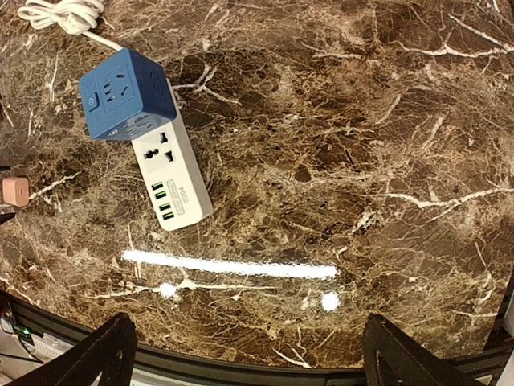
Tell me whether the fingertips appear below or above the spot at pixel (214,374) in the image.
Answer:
Above.
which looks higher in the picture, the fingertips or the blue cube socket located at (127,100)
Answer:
The blue cube socket located at (127,100).
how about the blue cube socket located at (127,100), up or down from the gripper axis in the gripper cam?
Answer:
Up.
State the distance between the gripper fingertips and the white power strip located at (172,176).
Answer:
19.0 centimetres.
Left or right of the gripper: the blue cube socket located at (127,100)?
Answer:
Left.
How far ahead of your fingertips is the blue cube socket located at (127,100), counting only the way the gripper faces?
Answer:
13.7 centimetres.
